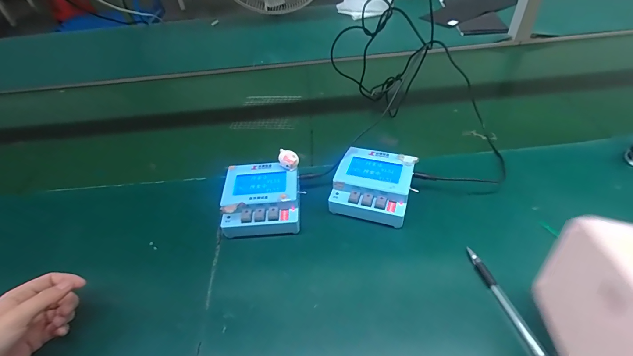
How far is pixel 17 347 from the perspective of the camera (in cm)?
31.3

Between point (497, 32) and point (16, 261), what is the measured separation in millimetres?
1192

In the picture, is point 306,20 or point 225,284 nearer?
point 225,284

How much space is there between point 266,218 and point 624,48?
0.933 metres

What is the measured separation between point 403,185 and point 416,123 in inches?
9.21

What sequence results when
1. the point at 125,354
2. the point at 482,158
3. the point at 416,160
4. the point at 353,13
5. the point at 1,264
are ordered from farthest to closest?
the point at 353,13 > the point at 1,264 > the point at 482,158 > the point at 416,160 > the point at 125,354

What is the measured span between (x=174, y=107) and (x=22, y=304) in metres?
0.824

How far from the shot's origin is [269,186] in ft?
1.463

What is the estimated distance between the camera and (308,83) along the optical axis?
30.04 inches

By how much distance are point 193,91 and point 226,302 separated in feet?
2.733

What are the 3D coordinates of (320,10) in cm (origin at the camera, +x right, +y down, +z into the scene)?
(1.2, -54.6, 105.8)

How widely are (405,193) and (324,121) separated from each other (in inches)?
10.79

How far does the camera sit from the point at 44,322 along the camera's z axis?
353 mm

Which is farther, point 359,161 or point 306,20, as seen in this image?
point 306,20

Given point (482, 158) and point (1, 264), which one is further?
point (1, 264)

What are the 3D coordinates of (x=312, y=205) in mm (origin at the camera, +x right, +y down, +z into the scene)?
(-5, 40, 464)

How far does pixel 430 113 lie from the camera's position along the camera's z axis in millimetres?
622

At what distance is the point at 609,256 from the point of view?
0.783ft

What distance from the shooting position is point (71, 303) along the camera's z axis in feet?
1.167

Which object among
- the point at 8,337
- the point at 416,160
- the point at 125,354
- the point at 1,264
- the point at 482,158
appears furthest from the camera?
the point at 1,264

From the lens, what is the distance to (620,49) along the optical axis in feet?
2.520

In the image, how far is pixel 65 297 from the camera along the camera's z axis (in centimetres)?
34.8

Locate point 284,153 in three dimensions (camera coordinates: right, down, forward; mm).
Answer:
(-45, -34, 450)
